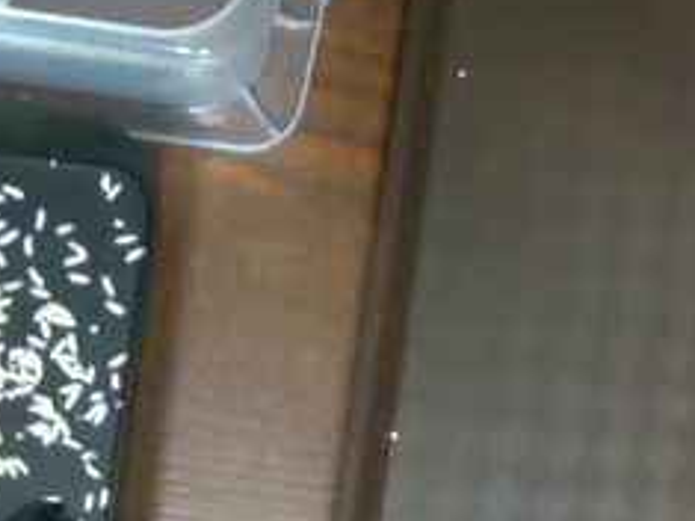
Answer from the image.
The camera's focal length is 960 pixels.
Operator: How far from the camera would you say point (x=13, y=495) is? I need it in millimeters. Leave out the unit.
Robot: 308
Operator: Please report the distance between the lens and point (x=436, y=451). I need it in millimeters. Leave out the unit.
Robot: 311
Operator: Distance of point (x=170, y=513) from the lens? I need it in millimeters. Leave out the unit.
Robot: 310
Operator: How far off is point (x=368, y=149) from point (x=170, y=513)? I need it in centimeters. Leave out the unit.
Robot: 13.0
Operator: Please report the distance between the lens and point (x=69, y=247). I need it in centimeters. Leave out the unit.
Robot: 31.3
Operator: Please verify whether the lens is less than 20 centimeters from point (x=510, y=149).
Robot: no
